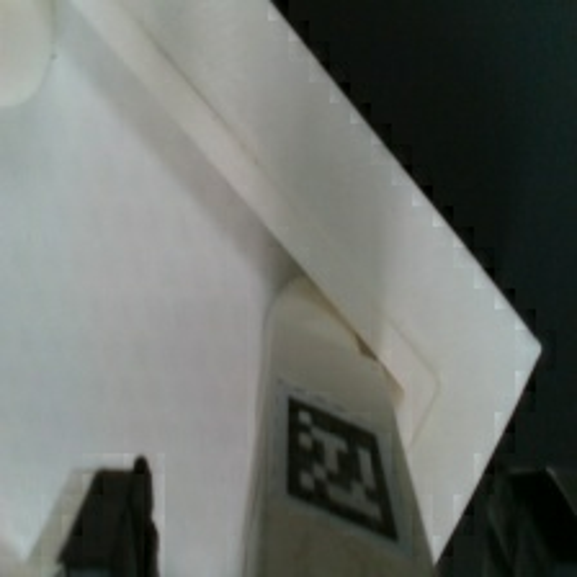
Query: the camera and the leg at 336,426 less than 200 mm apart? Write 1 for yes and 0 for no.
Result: 1
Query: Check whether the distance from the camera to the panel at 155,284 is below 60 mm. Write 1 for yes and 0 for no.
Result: 0
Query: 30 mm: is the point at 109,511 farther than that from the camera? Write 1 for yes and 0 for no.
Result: 1
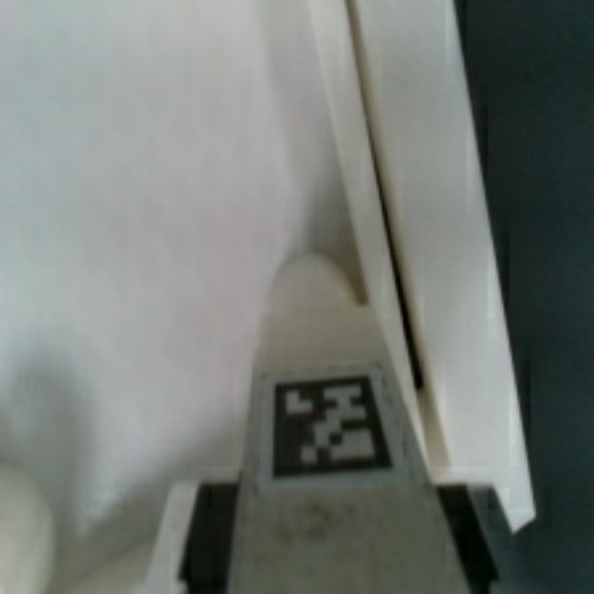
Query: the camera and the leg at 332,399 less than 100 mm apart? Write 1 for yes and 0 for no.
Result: 1
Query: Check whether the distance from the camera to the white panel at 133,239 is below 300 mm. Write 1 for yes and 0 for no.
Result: 1
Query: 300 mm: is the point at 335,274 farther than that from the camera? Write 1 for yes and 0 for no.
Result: 0
